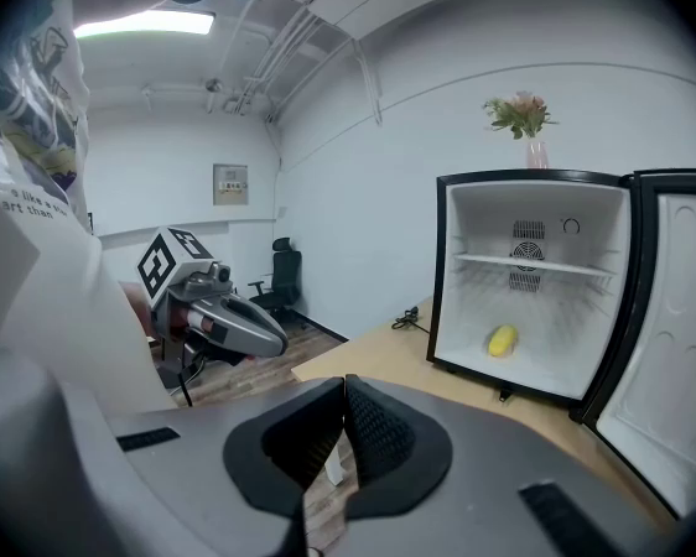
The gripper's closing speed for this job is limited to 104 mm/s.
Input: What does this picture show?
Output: A gripper faces an open mini fridge with a yellow item inside, on a wooden table in a white-walled room where a person holds another gripper.
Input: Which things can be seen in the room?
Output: Mini fridge, yellow item, flowers in a vase, table, office chair, cable, grippers, person
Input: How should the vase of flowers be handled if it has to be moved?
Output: Gently, kept upright, gripped by the vase
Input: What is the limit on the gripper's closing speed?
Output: The gripper's closing speed is limited to 104 mm/s.
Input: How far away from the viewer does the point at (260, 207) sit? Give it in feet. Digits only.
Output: 7.6
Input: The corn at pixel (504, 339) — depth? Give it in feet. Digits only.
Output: 1.3
